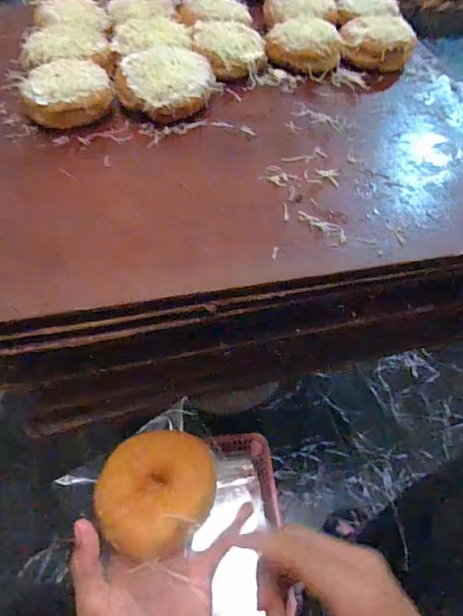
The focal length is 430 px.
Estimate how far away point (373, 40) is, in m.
0.533
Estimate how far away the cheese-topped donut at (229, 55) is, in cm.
50.8
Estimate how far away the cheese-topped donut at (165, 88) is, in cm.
45.0
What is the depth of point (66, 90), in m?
0.422
